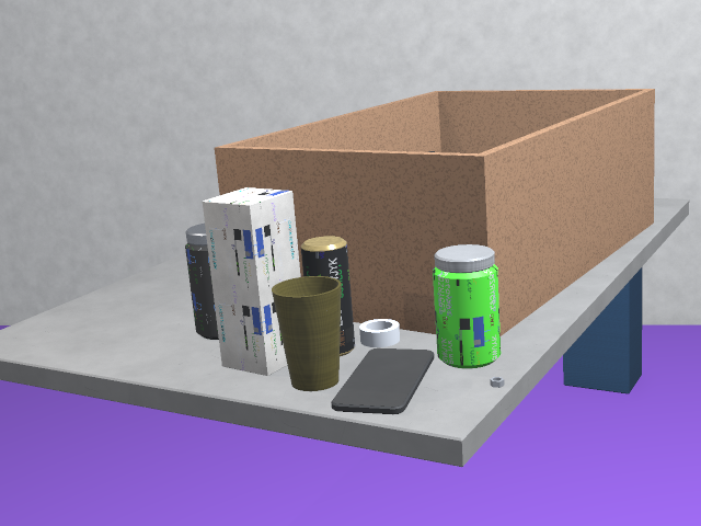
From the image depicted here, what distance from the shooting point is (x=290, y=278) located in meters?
1.099

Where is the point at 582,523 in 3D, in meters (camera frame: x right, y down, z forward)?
(0.561, 0.630, 2.343)

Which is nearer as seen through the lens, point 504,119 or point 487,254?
point 487,254

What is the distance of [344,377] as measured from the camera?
1062 mm

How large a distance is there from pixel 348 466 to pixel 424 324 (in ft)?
5.319

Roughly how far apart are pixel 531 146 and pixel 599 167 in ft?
0.780

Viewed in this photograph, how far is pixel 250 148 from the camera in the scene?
1.259m

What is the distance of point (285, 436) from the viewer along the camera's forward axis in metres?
2.931

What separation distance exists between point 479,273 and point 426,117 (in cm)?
74.2

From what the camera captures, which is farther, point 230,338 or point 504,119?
point 504,119

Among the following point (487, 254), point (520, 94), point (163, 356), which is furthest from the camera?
point (520, 94)

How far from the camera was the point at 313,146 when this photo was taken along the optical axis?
1453mm

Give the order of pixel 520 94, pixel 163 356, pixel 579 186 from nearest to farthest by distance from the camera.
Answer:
pixel 163 356 → pixel 579 186 → pixel 520 94

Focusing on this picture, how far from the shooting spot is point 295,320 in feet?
3.292

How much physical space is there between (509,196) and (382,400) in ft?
1.014

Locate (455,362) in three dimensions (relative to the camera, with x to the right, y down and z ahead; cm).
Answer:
(11.4, 10.8, 105.6)

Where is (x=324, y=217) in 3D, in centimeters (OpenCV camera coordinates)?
(-3.2, -5.7, 121.8)

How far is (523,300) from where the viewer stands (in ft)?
3.908

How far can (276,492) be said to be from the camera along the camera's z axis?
260.4 cm

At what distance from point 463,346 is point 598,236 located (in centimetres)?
43.5

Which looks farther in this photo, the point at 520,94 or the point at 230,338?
the point at 520,94

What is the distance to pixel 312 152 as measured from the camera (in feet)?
3.943

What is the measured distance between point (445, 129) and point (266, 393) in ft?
2.816
